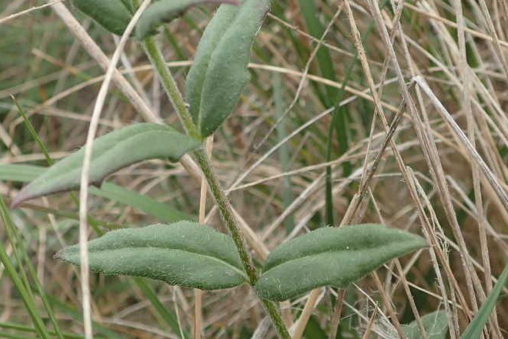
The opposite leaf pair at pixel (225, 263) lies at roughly 32.5cm from the camera.
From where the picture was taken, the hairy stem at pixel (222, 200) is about 32.5cm away.
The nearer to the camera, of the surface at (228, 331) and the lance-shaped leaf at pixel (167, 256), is the lance-shaped leaf at pixel (167, 256).
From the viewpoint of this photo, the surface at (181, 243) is 32.1cm away.
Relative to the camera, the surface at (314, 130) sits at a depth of 47.2cm.
